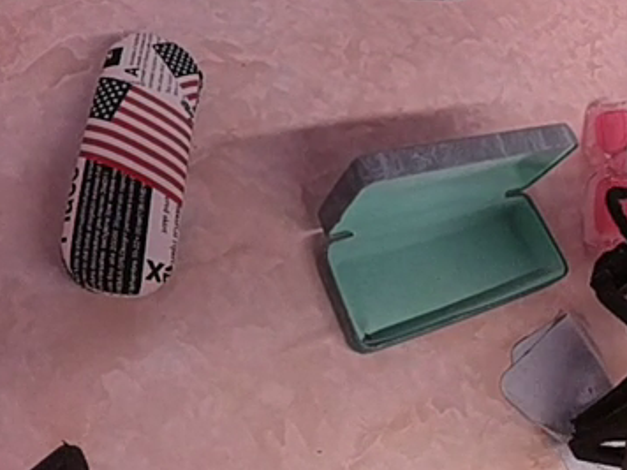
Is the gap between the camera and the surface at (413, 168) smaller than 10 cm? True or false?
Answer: false
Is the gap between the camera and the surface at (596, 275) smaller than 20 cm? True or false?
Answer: false
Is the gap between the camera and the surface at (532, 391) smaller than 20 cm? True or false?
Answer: false
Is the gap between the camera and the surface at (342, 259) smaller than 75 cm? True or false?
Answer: true
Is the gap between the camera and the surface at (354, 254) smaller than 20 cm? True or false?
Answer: false
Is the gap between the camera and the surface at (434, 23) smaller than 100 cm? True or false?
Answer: true
